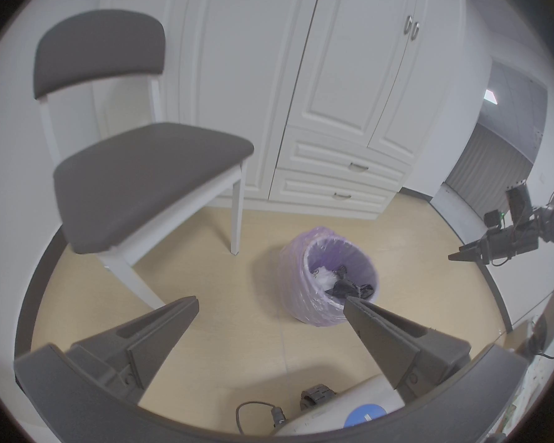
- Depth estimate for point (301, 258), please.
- 39.6 centimeters
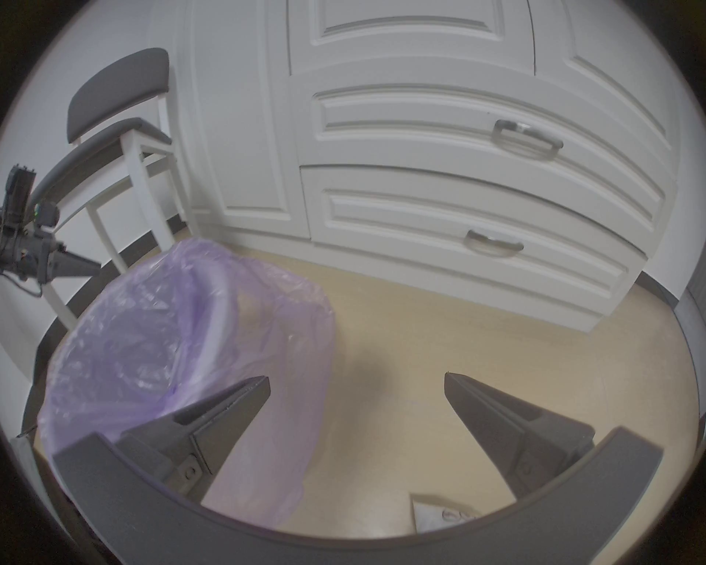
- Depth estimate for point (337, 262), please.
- 49.6 centimeters
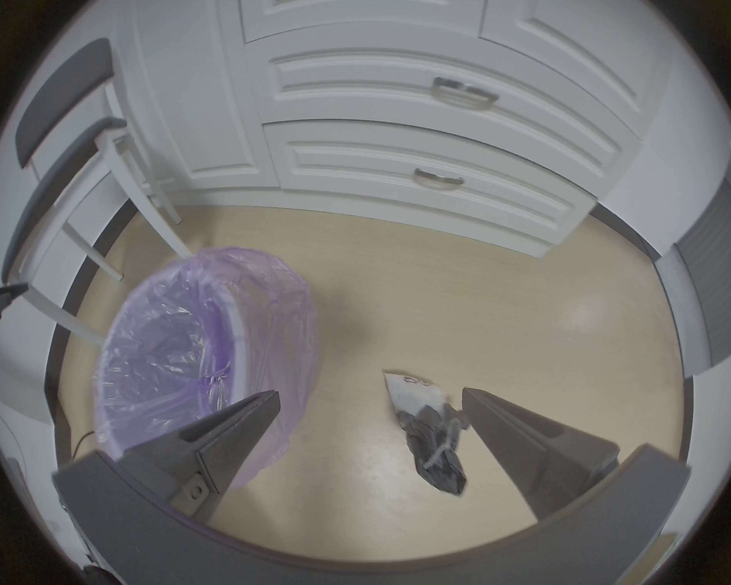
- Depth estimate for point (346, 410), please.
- 32.0 centimeters
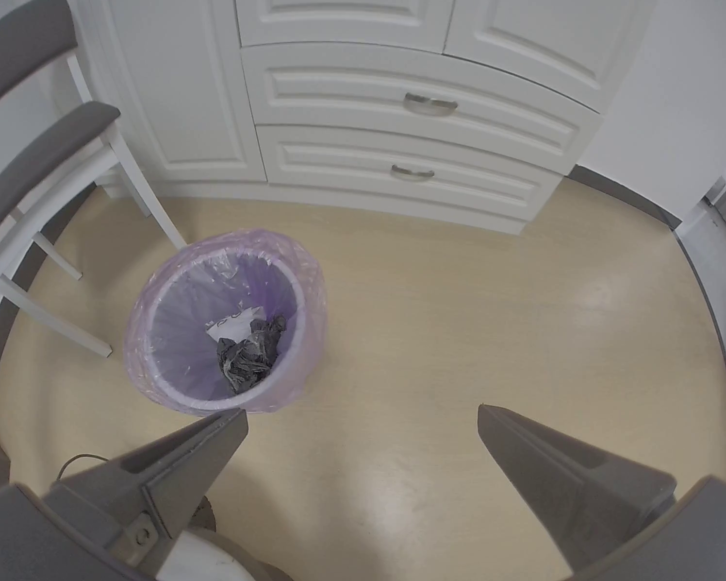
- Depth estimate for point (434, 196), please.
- 65.5 centimeters
